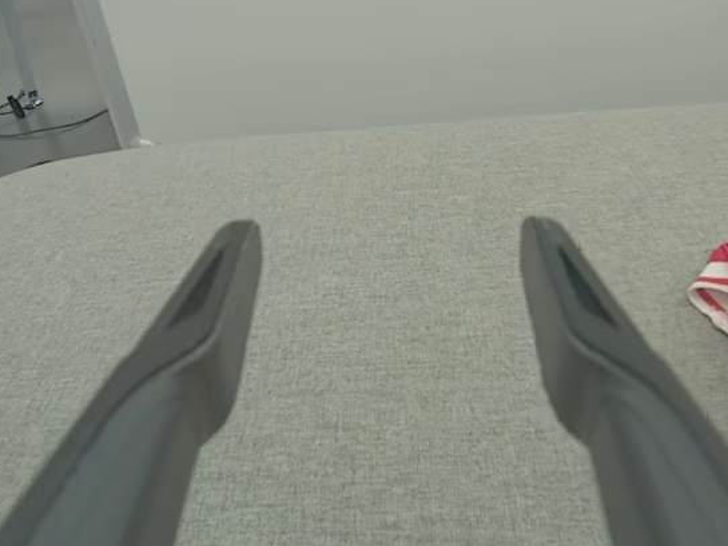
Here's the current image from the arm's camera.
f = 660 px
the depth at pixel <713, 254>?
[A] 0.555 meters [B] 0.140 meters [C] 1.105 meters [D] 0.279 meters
D

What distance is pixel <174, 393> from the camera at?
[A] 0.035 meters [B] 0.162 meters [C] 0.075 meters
C

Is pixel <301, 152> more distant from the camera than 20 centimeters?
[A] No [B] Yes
B

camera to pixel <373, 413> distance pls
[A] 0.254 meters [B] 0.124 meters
A

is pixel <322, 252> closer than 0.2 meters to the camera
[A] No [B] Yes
A

